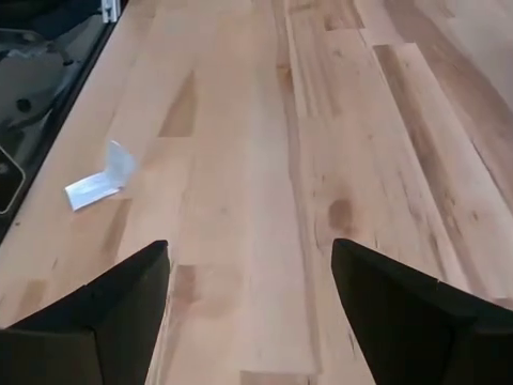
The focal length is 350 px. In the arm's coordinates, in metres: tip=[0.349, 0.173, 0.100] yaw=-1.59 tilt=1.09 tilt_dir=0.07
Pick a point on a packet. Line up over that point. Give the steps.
Packet: at (102, 184)
Going straight down, the gripper lands at: (276, 356)
Error right in the image ≈ -0.127 m
Error up in the image ≈ 0.134 m
Image right, in the arm's axes = (cos(yaw), sin(yaw)) = (cos(-1.59), sin(-1.59)) = (-0.019, -1.000)
Image up, in the arm's axes = (-sin(yaw), cos(yaw)) = (1.000, -0.019)
Move = error right × image right + error up × image up = -0.127 × (-0.019, -1.000) + 0.134 × (1.000, -0.019) = (0.136, 0.124) m
New position = tip + move = (0.349, 0.173) + (0.136, 0.124) = (0.485, 0.297) m
Length of the move = √(0.136² + 0.124²) = 0.184 m
Already lined up (within 0.02 m)? 0.184 ≥ 0.02, so no
